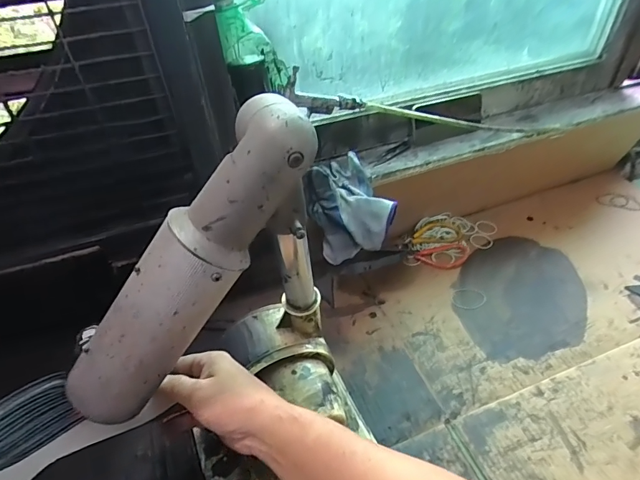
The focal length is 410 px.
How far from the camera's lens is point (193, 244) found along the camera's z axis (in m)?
0.262

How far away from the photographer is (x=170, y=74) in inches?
19.25

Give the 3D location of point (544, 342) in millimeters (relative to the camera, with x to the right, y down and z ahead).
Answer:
(357, 164, 647)

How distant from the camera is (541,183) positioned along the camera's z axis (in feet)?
3.125

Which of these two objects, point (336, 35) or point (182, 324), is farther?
point (336, 35)

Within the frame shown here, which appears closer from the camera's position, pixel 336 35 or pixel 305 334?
pixel 305 334

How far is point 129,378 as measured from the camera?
0.292m

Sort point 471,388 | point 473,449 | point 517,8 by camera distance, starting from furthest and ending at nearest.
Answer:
1. point 517,8
2. point 471,388
3. point 473,449

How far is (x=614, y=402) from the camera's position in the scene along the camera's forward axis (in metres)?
0.559

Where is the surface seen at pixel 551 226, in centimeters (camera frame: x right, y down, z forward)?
(47.4, -2.7, 83.2)

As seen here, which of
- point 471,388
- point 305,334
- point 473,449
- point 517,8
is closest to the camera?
point 305,334

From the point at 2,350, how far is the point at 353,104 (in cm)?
62.2

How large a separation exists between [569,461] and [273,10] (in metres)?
0.760

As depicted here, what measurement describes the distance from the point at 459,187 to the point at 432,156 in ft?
0.831

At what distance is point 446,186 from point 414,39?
1.326 feet

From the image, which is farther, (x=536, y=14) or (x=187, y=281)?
(x=536, y=14)

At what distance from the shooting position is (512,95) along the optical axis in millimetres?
882

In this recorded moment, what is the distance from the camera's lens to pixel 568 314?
0.667m

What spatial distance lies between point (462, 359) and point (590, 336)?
20.6 centimetres

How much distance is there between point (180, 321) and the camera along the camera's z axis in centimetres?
28.1

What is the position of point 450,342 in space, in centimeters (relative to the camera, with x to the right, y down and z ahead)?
(20.9, 16.4, 65.2)

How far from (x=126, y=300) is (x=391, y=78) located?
0.655 meters

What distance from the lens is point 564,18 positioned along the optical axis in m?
0.867
